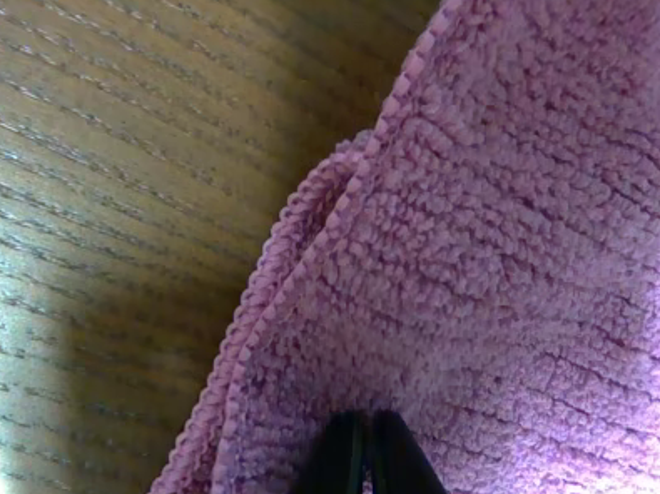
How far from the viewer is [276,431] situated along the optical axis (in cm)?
8.4

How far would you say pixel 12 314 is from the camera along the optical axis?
0.078 meters

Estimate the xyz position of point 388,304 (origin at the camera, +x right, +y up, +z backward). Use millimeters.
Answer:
(9, -9, -85)

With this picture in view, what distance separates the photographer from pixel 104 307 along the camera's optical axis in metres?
0.081

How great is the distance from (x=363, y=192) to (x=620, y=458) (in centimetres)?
8.1

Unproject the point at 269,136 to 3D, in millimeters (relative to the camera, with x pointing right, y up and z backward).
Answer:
(-9, 17, -84)

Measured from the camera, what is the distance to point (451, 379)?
93 millimetres

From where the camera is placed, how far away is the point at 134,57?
0.076m

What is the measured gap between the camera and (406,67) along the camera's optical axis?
0.273ft

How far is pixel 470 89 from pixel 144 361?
0.066 metres

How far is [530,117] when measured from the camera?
0.289 ft

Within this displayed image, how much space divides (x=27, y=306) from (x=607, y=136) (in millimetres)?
97

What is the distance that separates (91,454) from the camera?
3.35 inches

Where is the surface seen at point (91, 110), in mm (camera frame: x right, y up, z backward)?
(-33, 19, -76)

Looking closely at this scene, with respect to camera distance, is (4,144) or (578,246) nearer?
(4,144)

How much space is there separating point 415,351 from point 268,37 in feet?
0.178

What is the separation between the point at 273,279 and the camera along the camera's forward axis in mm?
82

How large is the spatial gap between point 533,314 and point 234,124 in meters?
0.061

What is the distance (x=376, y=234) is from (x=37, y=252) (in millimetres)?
48
